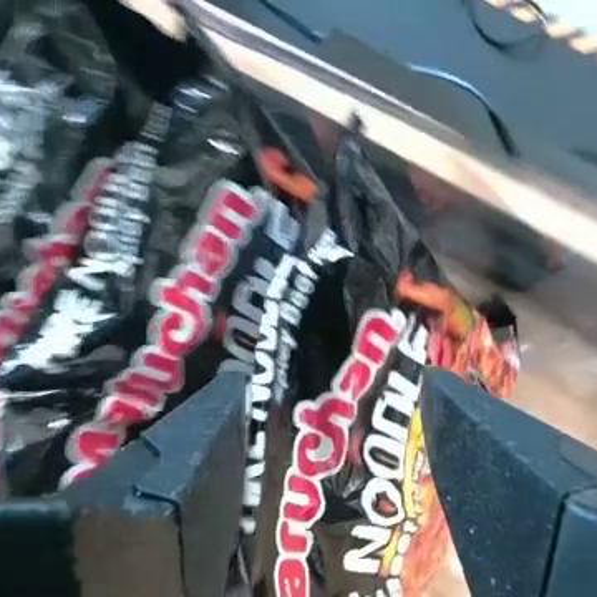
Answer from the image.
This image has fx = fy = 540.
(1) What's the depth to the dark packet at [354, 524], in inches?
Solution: Approx. 4.9 inches.
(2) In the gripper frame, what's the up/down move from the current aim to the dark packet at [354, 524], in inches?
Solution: 1.4 inches down.
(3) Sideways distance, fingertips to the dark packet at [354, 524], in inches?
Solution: 0.2 inches right.
